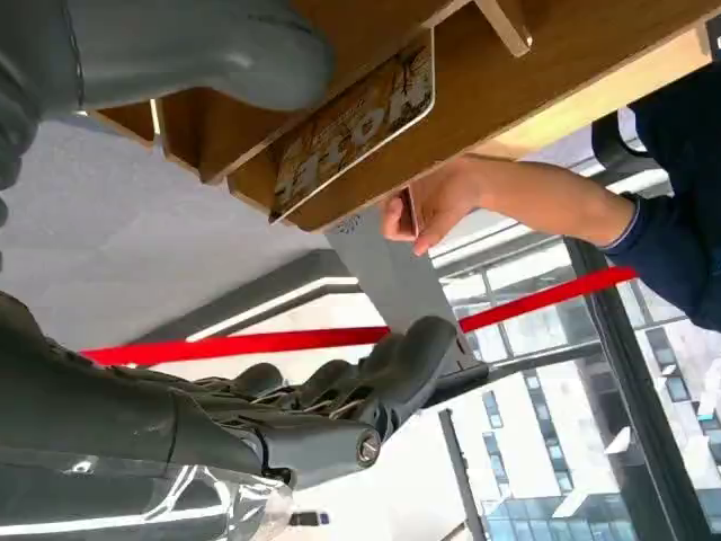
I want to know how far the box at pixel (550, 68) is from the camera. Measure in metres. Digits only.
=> 0.127
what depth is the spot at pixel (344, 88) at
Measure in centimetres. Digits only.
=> 12.6
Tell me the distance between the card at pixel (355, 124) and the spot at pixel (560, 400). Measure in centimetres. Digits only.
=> 379.5
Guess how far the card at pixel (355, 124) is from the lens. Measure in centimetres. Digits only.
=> 11.4
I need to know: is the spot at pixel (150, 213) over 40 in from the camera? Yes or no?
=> yes
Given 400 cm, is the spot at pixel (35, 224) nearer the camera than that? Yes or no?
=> yes
